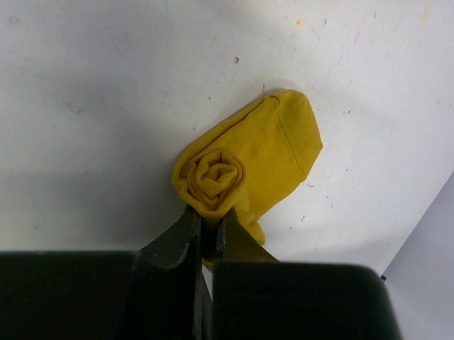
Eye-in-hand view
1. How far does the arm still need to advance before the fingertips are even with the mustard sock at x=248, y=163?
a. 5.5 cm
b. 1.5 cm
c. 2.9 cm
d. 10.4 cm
c
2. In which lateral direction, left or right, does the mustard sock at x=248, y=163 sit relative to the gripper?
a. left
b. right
b
